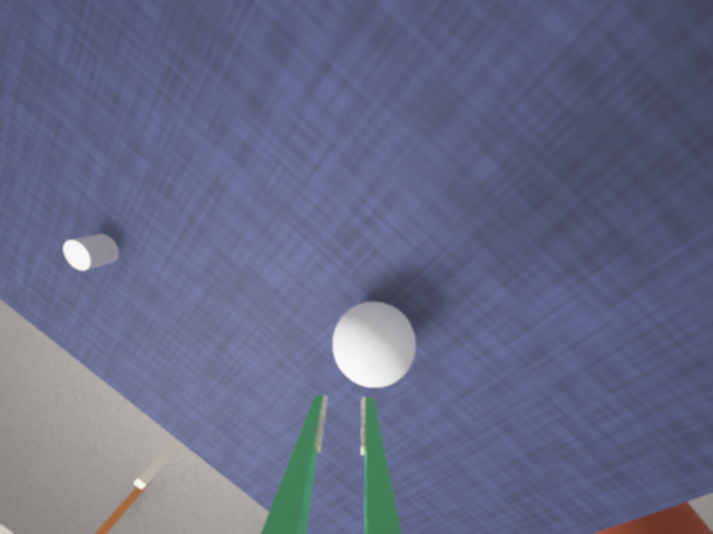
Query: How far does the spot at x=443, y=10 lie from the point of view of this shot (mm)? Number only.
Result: 113
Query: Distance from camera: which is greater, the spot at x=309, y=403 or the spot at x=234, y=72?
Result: spot at x=309, y=403
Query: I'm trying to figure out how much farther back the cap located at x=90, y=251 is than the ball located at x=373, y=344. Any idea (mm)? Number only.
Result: 47
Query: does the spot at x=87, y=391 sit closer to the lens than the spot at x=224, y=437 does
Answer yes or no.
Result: No
